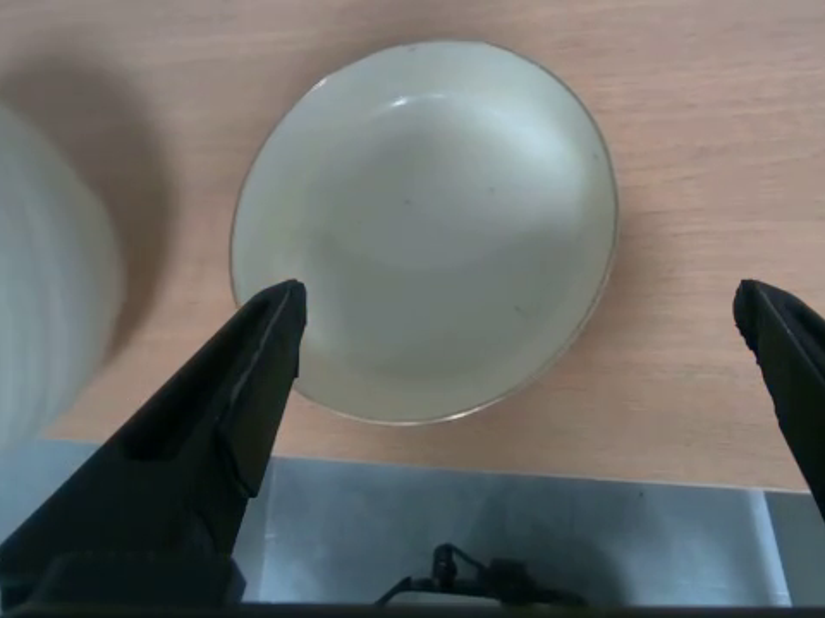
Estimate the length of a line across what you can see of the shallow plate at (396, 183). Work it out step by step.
Actual size: about 15.2 cm
Endpoints: (324, 79), (531, 378)
Apparent size = sqrt((531 - 324)^2 + (378 - 79)^2) = 364 px
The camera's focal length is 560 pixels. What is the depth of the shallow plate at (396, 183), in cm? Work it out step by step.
Distance = focal length * actual size / apparent size = 560 * 15.2 / 364 = 23.4 cm
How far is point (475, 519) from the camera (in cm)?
97.5
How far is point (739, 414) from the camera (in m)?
0.196
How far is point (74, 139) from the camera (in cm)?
31.3
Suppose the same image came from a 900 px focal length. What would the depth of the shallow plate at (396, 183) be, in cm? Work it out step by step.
Distance = focal length * actual size / apparent size = 900 * 15.2 / 364 = 37.6 cm
